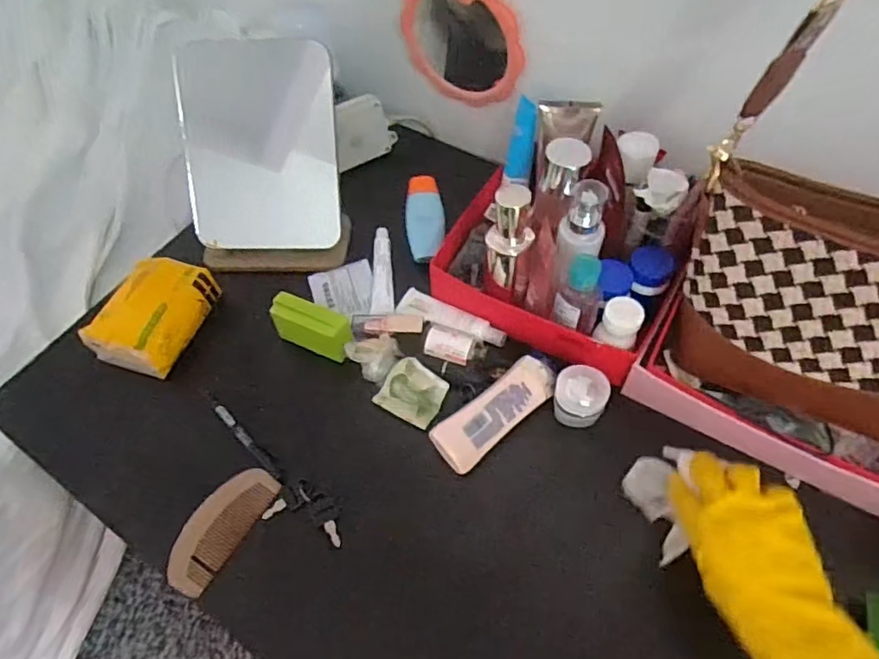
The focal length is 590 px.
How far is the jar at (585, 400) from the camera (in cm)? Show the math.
Endpoints: (581, 364), (581, 428)
Real size ≈ 6.0 cm
Size in the image = 428 − 364 = 64 px
Depth = focal length × real size / size in the image = 590 × 6.0 / 64 = 55.3 cm
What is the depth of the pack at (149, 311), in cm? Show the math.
Endpoints: (184, 262), (113, 365)
Real size ≈ 13.6 cm
Size in the image = √((184 − 113)² + (365 − 262)²) = 125 px
Depth = focal length × real size / size in the image = 590 × 13.6 / 125 = 64.2 cm
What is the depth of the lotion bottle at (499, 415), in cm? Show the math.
Endpoints: (442, 458), (546, 362)
Real size ≈ 13.4 cm
Size in the image = √((546 − 442)² + (458 − 362)²) = 142 px
Depth = focal length × real size / size in the image = 590 × 13.4 / 142 = 55.7 cm
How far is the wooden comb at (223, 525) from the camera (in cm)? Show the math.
Endpoints: (262, 469), (171, 586)
Real size ≈ 13.4 cm
Size in the image = √((262 − 171)² + (586 − 469)²) = 148 px
Depth = focal length × real size / size in the image = 590 × 13.4 / 148 = 53.4 cm
